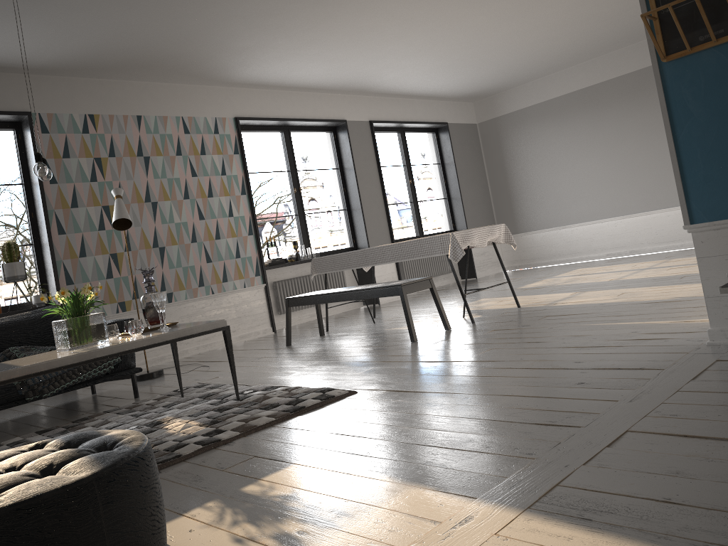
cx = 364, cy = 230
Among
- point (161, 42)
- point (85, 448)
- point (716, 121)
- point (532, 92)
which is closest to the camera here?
point (85, 448)

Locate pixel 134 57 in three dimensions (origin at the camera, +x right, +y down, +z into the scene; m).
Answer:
(-2.21, -1.67, 6.06)

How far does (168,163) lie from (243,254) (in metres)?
1.33

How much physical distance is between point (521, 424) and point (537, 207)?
8381mm

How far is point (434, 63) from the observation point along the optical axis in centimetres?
816

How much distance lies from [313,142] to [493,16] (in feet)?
143

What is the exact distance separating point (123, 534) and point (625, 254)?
9049 millimetres

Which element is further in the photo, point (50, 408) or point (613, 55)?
point (613, 55)

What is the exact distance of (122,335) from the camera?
154 inches

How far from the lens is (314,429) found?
286cm

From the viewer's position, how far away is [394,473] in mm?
2111

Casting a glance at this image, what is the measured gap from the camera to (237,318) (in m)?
7.17

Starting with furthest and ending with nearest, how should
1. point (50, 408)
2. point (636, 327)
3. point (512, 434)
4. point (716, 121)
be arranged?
1. point (50, 408)
2. point (636, 327)
3. point (716, 121)
4. point (512, 434)

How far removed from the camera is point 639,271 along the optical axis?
6.99m

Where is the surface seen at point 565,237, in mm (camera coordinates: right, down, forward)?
(3228, 125, 10073)

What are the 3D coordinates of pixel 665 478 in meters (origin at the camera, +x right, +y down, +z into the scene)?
(0.81, 0.67, 1.70)

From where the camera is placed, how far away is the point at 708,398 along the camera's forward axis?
7.52 feet

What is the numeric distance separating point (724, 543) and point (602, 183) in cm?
881

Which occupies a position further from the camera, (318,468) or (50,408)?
(50,408)

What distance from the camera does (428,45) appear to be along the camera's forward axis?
7.37 m

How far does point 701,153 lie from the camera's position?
303 centimetres

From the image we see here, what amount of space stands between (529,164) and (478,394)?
801 cm

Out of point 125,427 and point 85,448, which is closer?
point 85,448
